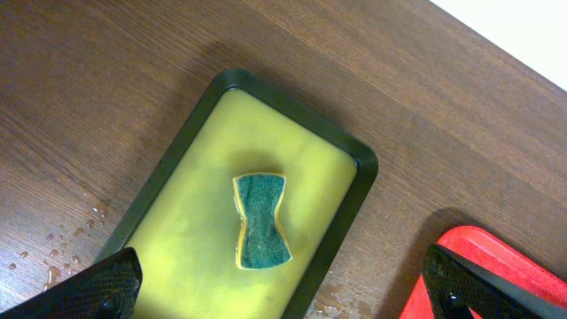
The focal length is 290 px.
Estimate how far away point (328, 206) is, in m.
0.320
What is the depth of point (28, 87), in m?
0.290
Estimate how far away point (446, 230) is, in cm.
34.4
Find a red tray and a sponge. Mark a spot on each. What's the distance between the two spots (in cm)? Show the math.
Red tray: at (465, 239), depth: about 34.1 cm
Sponge: at (262, 252), depth: about 27.7 cm
Offset across the image: about 23.7 cm
Depth offset = 34.1 - 27.7 = 6.4 cm
Straight-line distance = sqrt(offset across the image^2 + depth offset^2) = sqrt(23.7^2 + 6.4^2) = 24.5 cm
